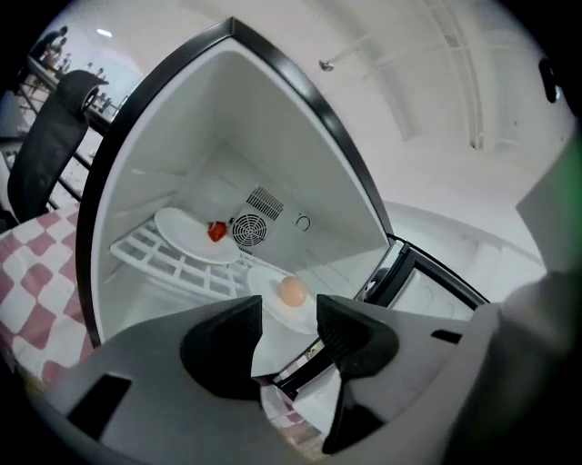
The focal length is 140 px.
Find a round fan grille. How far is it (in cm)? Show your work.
Location: (248, 229)
Endpoints: (232, 230), (265, 230)
Apparent size = 265 - 232 = 33 px
Actual size: about 7.8 cm
Depth = focal length * actual size / apparent size = 140 * 7.8 / 33 = 33.1 cm
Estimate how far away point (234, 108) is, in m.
0.120
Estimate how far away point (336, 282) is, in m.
0.283
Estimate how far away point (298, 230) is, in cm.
38.0
